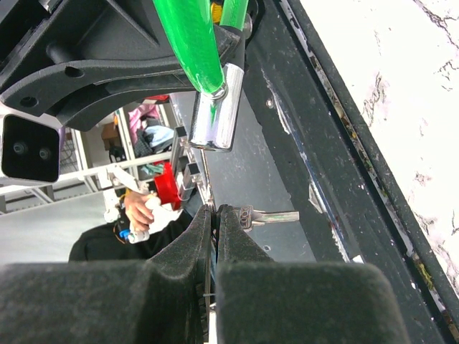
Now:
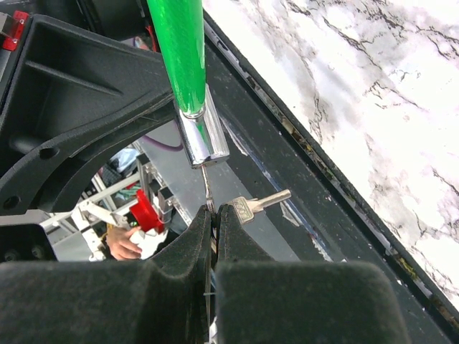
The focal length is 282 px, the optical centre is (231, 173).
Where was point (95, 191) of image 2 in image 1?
[124, 159]
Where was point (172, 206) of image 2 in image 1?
[195, 184]
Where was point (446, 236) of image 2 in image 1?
out of view
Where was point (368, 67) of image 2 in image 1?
[445, 46]
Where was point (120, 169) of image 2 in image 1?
[152, 144]
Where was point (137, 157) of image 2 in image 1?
[175, 129]
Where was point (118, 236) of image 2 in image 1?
[136, 199]
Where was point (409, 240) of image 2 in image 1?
[438, 238]
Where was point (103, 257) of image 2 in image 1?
[118, 215]
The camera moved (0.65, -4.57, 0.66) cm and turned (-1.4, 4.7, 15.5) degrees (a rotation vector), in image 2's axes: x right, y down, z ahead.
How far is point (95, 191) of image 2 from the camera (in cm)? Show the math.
In image 1: (124, 159)
Lens distortion: small
Without the rotation = (124, 159) rotated by (1.4, -4.7, -15.5) degrees = (96, 185)
Disparity in y = 185 - 191 = -6 px, too small to triangulate
Depth by eye ≈ 198.7 cm
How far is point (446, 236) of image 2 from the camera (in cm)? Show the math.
In image 1: out of view, so can't triangulate
Depth by eye ≈ 17.7 cm
